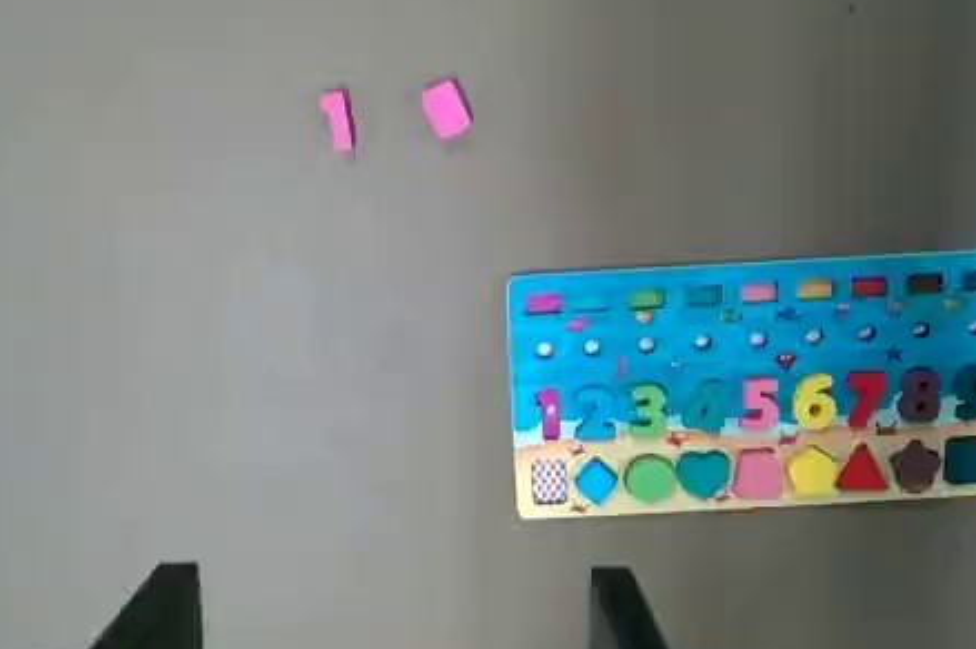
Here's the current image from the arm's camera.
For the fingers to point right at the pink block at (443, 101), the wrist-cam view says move up.
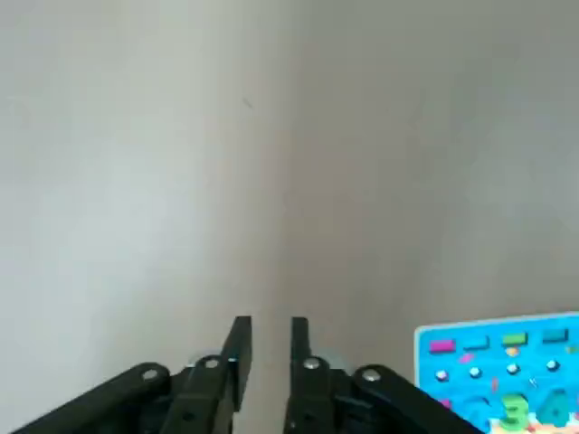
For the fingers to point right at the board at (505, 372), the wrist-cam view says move down.
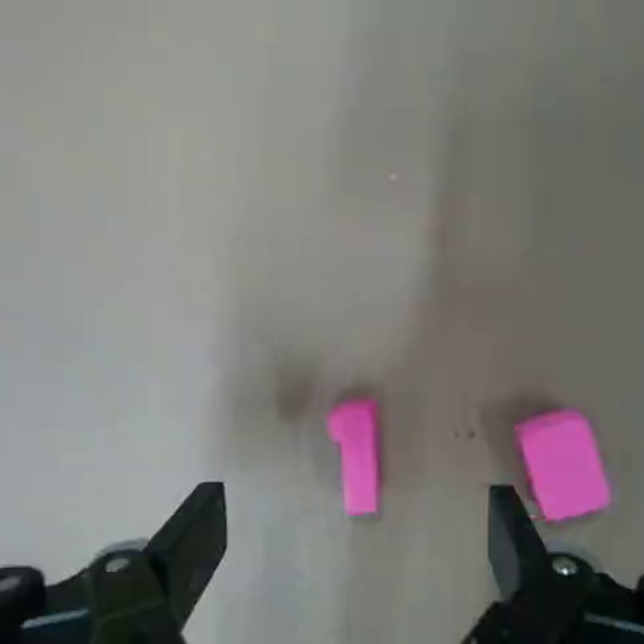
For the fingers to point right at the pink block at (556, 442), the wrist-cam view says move up.
